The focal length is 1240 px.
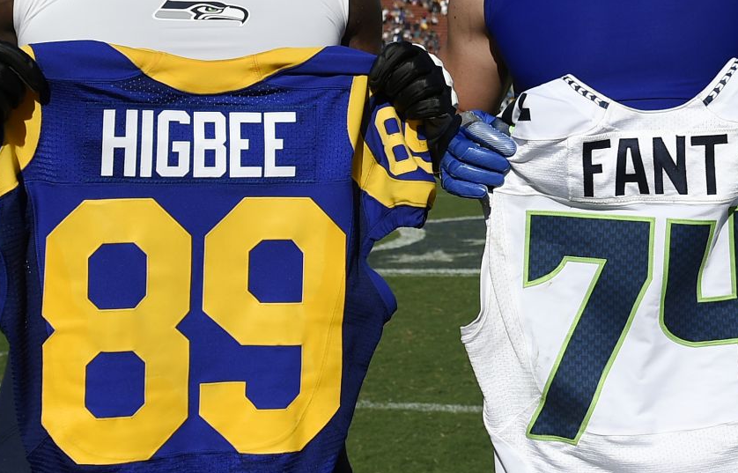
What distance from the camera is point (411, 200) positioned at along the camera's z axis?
7.70 ft

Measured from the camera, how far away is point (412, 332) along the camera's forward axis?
8.19 meters

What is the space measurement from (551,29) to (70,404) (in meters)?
1.14

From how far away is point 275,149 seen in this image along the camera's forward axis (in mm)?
2364

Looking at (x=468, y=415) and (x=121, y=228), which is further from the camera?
(x=468, y=415)

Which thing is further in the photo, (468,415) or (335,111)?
(468,415)

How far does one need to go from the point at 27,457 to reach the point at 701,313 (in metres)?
1.24

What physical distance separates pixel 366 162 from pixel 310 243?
0.18 m

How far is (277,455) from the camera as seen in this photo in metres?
2.34

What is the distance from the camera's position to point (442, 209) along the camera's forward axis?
15841 millimetres

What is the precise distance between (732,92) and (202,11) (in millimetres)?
1022

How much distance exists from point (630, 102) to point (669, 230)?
0.92 feet

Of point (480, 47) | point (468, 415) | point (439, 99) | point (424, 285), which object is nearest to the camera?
point (439, 99)

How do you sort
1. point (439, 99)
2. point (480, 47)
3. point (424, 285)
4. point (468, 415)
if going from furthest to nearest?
point (424, 285)
point (468, 415)
point (480, 47)
point (439, 99)

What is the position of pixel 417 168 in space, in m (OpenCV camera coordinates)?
(0.09, -0.13, 2.36)

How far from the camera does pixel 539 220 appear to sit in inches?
92.8

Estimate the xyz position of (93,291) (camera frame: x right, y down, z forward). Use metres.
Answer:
(-0.48, 0.09, 2.35)

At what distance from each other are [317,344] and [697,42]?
0.95 meters

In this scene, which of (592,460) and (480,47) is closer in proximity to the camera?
(592,460)

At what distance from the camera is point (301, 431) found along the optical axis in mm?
2350

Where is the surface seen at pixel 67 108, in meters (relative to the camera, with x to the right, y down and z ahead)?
(-0.54, -0.24, 2.37)

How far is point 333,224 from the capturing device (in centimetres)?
236

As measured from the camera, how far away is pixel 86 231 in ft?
7.75
